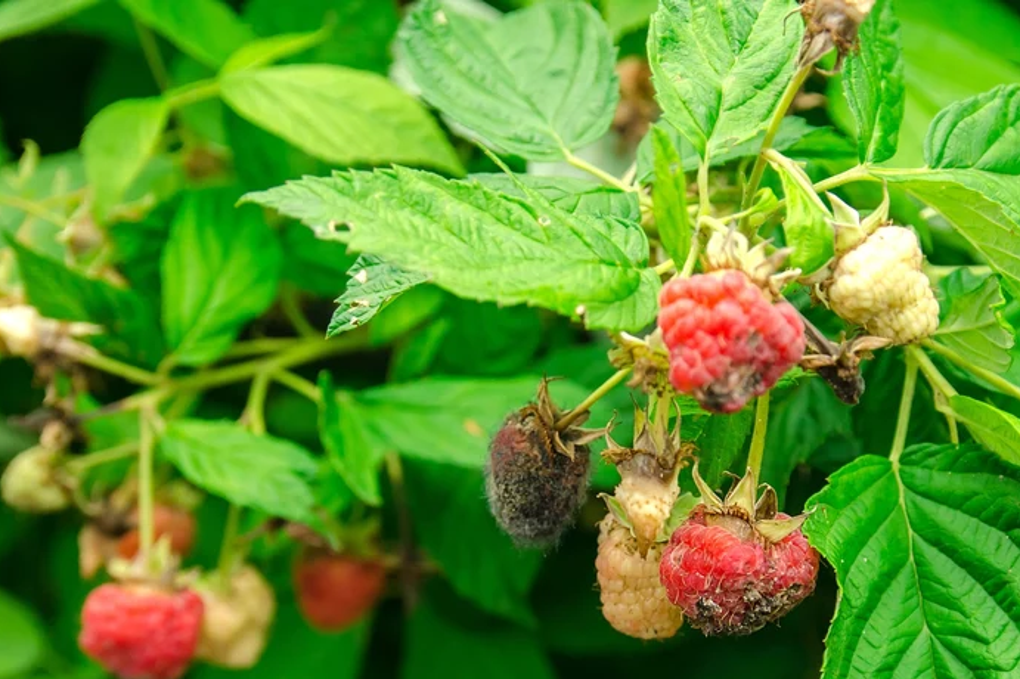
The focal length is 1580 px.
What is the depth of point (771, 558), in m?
0.183
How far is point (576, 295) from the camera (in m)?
0.164
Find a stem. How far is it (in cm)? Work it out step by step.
Position in the image: (772, 132)
Edges: (741, 208), (805, 65)
Size in the image = sqrt((805 - 741)^2 + (208 - 65)^2) = 157 px
Actual size: about 1.9 cm
Depth = focal length * actual size / size in the image = 1580 * 1.9 / 157 = 19.1 cm
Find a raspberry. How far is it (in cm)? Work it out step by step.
Position in the image: (538, 471)
Edges: (526, 546), (543, 383)
Size in the image = sqrt((543 - 526)^2 + (546 - 383)^2) = 164 px
Actual size: about 2.0 cm
Depth = focal length * actual size / size in the image = 1580 * 2.0 / 164 = 19.3 cm
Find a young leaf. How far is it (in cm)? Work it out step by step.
Position in the image: (470, 238)
Edges: (247, 195), (639, 276)
Size in the image = sqrt((639 - 247)^2 + (276 - 195)^2) = 400 px
Actual size: about 4.3 cm
Depth = focal length * actual size / size in the image = 1580 * 4.3 / 400 = 17.0 cm
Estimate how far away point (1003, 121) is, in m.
0.202
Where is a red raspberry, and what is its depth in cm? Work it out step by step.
Position in the image: (734, 573)
Edges: (660, 566), (817, 579)
Size in the image = sqrt((817 - 660)^2 + (579 - 566)^2) = 158 px
Actual size: about 1.8 cm
Depth = focal length * actual size / size in the image = 1580 * 1.8 / 158 = 18.0 cm
